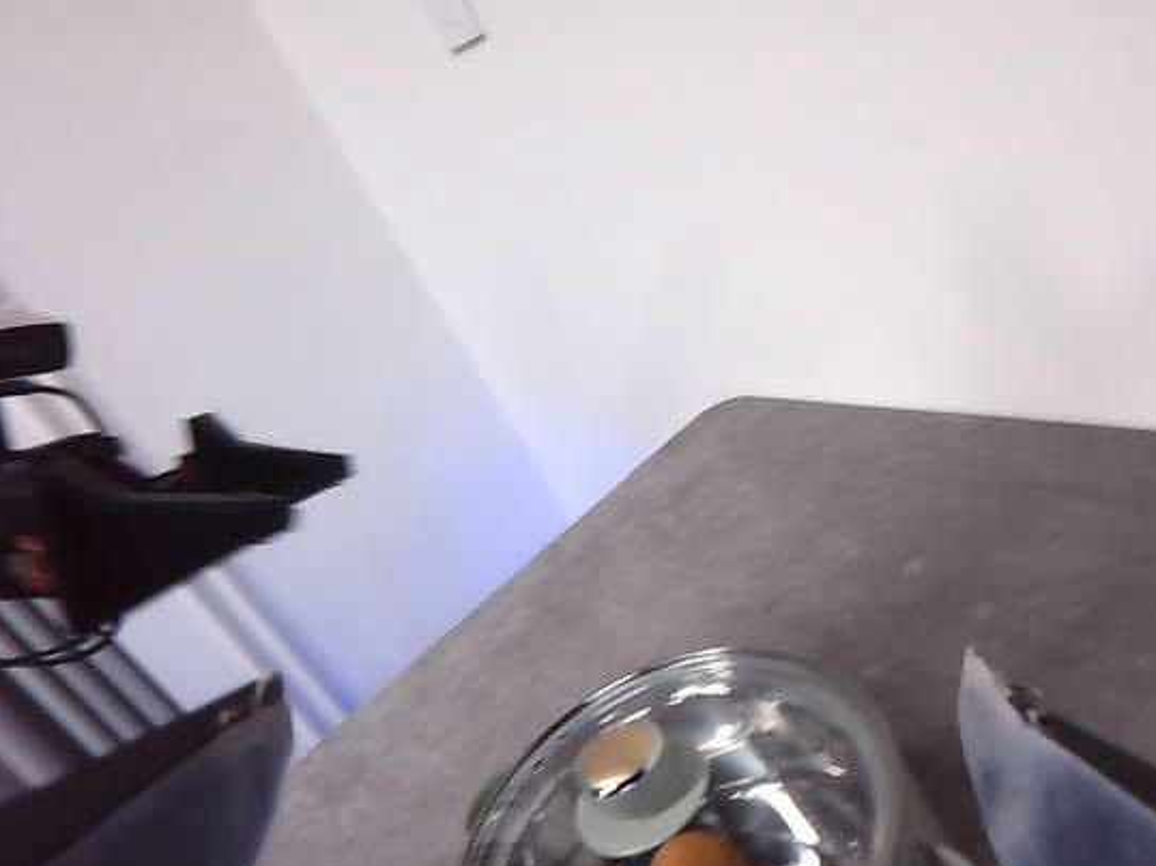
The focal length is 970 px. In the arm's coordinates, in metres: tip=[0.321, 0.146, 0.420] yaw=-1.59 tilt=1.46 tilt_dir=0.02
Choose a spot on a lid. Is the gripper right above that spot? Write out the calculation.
Lid: at (753, 746)
Spot straight below the gripper: below the picture
Offset right in the picture ≈ -0.037 m
Offset up in the picture ≈ 0.307 m
Picture right, in the arm's axes = (cos(yaw), sin(yaw)) = (cos(-1.59), sin(-1.59)) = (-0.019, -1.000)
Picture up, in the arm's axes = (-sin(yaw), cos(yaw)) = (1.000, -0.019)
Move = offset right × picture right + offset up × picture up = -0.037 × (-0.019, -1.000) + 0.307 × (1.000, -0.019) = (0.308, 0.031) m
Goal = tip + move = (0.321, 0.146) + (0.308, 0.031) = (0.629, 0.177) m
Length of the move = √(0.308² + 0.031²) = 0.310 m
Lined up (within 0.02 m)? 0.310 ≥ 0.02, so no
